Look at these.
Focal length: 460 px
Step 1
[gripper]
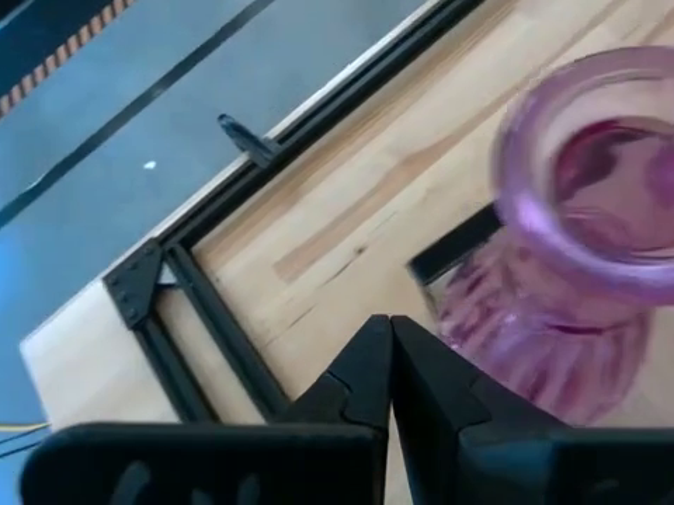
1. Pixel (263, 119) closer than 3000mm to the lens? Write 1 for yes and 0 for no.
1
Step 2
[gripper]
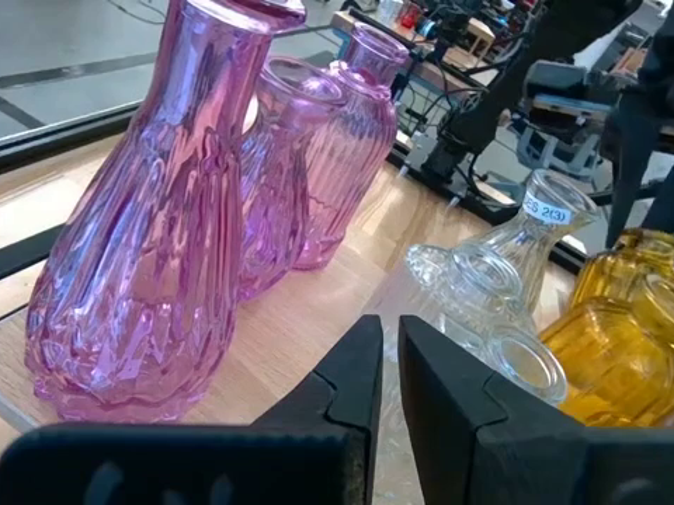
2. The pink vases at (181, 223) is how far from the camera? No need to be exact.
Its depth is about 128mm.
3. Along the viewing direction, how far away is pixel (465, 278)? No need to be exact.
About 179mm.
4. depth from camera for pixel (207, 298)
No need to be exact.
Pixel (207, 298) sits about 147mm away.
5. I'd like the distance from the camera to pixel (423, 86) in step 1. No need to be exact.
About 412mm from the camera.
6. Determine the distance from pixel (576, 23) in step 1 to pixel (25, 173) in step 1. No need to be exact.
Approximately 2030mm.
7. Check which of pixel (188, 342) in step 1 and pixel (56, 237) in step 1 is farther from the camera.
Pixel (56, 237) in step 1, I'd say.
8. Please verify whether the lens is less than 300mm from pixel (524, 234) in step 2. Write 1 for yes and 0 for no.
1
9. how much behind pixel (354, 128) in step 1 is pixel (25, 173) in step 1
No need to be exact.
Close to 1404mm.
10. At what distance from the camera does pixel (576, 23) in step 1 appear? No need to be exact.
It's about 391mm away.
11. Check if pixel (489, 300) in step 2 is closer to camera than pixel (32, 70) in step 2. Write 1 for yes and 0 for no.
1
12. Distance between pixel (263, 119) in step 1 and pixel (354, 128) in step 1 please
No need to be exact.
1241mm
